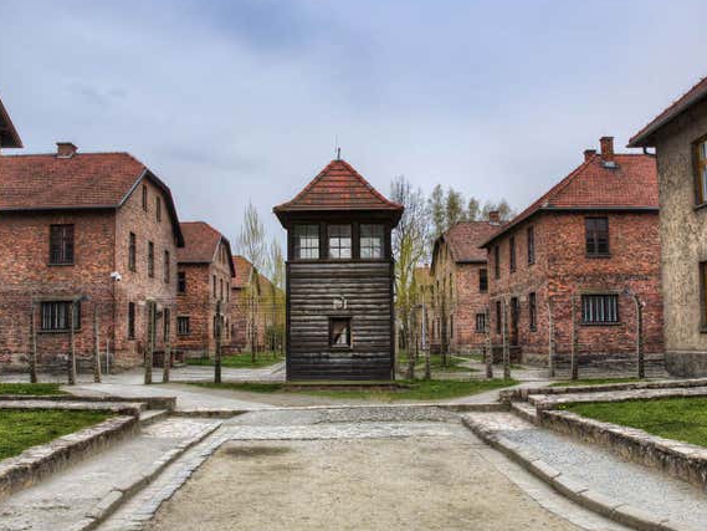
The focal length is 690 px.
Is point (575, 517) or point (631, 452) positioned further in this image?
point (631, 452)

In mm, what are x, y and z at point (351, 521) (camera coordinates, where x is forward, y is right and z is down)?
(5578, -21, 2092)

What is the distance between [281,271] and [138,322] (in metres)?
8.95

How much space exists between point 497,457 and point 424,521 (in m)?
3.53

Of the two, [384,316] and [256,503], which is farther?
[384,316]

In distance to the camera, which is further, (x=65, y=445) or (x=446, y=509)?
(x=65, y=445)

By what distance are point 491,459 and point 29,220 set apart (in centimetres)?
2481

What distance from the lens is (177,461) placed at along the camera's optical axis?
853cm

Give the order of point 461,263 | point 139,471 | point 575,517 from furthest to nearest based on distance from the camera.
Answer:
point 461,263, point 139,471, point 575,517

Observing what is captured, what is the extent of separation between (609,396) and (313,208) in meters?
10.5

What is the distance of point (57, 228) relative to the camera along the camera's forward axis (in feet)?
91.3

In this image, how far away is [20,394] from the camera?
14.0 metres

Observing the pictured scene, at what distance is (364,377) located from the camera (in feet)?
66.5

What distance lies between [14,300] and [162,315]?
28.3 feet

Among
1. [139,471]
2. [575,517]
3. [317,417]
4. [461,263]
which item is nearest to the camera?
[575,517]

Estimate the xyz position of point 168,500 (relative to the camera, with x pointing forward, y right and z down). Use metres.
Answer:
(6.48, -1.78, 2.26)

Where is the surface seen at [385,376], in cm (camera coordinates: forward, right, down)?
(2023, 94, 325)

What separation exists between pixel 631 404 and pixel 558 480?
519 centimetres

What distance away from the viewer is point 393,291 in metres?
20.6

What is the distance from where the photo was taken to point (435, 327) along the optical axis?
5147 cm

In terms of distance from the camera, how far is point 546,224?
27.6 m

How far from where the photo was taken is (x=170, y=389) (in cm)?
1835

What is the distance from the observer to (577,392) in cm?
1383
